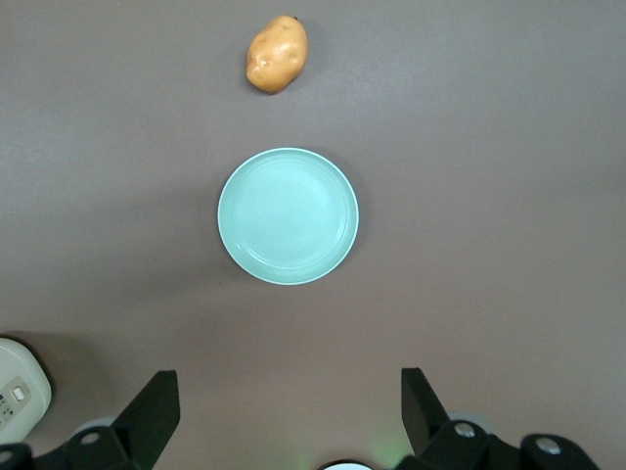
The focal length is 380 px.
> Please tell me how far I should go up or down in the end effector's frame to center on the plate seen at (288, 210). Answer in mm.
up 40 millimetres
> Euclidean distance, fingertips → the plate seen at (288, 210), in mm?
around 397 millimetres
